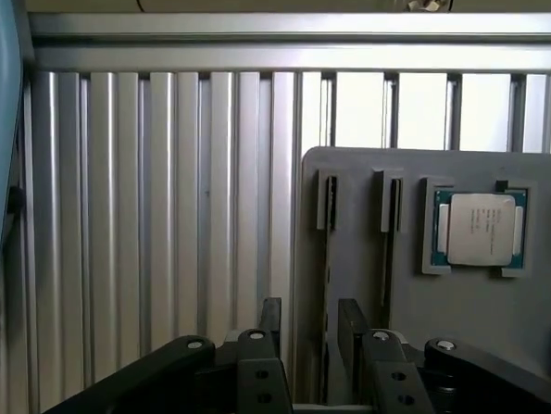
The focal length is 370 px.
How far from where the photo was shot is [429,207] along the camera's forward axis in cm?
21.6

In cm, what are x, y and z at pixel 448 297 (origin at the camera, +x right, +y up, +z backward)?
(11.0, -5.8, -22.7)

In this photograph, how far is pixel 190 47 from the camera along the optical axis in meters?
0.24

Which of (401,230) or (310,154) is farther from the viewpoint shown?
(310,154)

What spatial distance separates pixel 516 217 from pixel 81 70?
290 millimetres

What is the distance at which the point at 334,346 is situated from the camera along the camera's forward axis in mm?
230

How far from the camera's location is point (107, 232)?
0.25 m

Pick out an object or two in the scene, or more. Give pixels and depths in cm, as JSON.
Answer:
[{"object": "thin dark strip", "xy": [388, 261], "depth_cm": 22.4}, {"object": "grey parts holder", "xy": [357, 168], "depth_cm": 23.0}, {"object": "silver processor", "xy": [482, 229], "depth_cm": 21.0}]

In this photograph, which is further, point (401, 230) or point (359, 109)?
point (359, 109)

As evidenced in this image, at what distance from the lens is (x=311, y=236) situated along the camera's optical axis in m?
0.24

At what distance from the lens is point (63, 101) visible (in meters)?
0.25

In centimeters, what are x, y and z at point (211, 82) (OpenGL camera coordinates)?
(-4.2, 8.2, -24.2)

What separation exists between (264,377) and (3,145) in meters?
0.21

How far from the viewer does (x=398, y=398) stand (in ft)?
0.25

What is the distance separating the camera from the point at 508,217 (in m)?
0.21

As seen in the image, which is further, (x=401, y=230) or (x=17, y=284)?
(x=17, y=284)

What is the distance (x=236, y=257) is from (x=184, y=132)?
90mm

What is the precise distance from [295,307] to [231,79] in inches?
6.17
